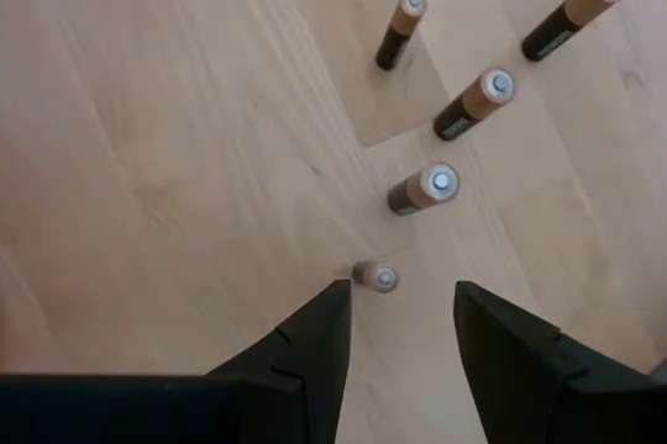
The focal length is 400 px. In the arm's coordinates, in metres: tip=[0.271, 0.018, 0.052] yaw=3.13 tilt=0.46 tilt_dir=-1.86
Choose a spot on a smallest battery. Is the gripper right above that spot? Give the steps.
Smallest battery: at (376, 276)
Going straight down, the gripper lands at: (394, 289)
Offset right in the image ≈ -0.006 m
Offset up in the image ≈ 0.004 m
Image right, in the arm's axes = (cos(yaw), sin(yaw)) = (cos(3.13), sin(3.13)) = (-1.000, 0.012)
Image up, in the arm's axes = (-sin(yaw), cos(yaw)) = (-0.012, -1.000)
Move = offset right · image right + offset up · image up = -0.006 · (-1.000, 0.012) + 0.004 · (-0.012, -1.000) = (0.006, -0.004) m
Goal = tip + move = (0.271, 0.018) + (0.006, -0.004) = (0.277, 0.014) m
Distance to move = √(0.006² + (-0.004)²) = 0.007 m
Lined up (within 0.02 m)? 0.007 < 0.02, so yes
